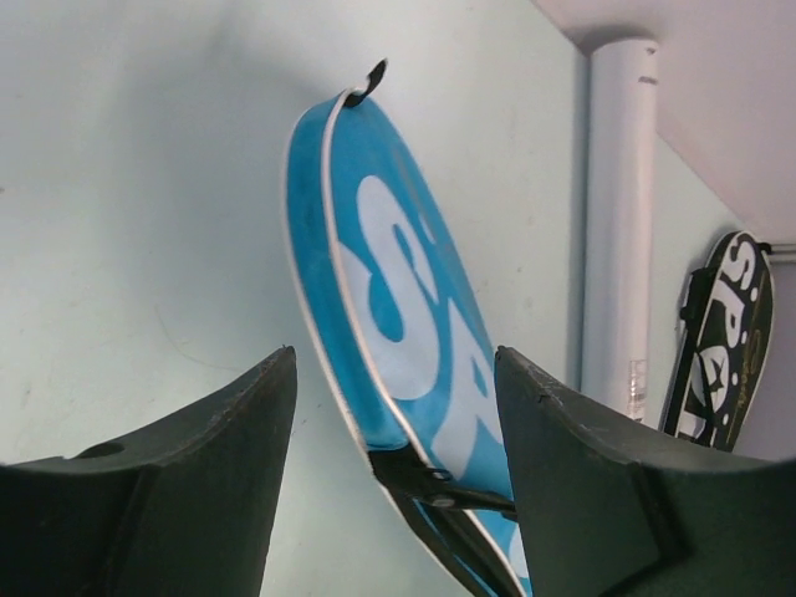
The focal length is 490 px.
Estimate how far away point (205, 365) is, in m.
0.307
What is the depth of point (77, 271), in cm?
26.4
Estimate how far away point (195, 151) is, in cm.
29.7
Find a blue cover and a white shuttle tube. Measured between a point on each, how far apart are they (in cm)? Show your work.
Blue cover: pixel (402, 341), depth ≈ 21.0 cm
White shuttle tube: pixel (623, 65), depth ≈ 47.4 cm
Offset across the image ≈ 33.2 cm
Depth offset = 47.4 - 21.0 = 26.4 cm
Straight-line distance = √(offset across the image² + depth offset²) = √(33.2² + 26.4²) = 42.4 cm
